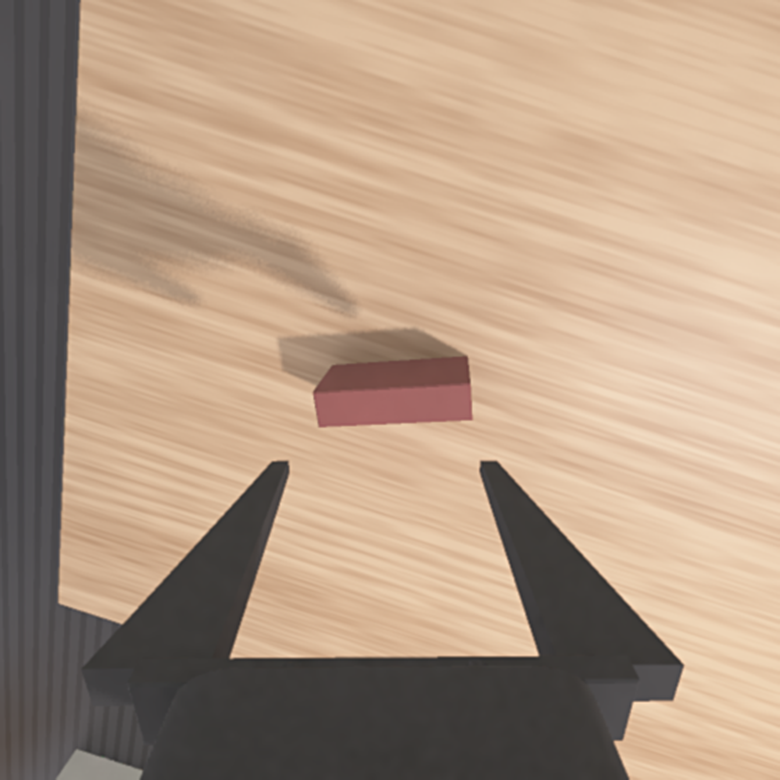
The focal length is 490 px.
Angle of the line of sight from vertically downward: 22 deg
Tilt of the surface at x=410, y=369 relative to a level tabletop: 90 deg
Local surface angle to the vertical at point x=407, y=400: 90 deg
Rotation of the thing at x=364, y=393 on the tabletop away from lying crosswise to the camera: 6 deg
